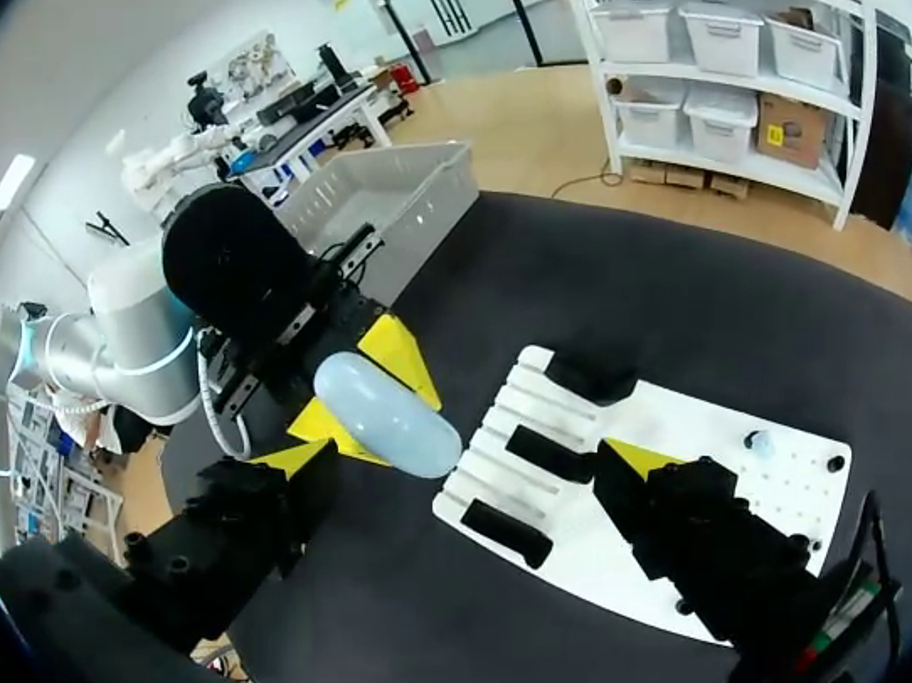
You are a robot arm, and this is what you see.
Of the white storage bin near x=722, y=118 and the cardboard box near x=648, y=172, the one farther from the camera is the cardboard box.
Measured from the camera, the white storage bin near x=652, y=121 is 1214 millimeters away.
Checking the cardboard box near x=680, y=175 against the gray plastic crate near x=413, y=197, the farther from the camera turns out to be the cardboard box.
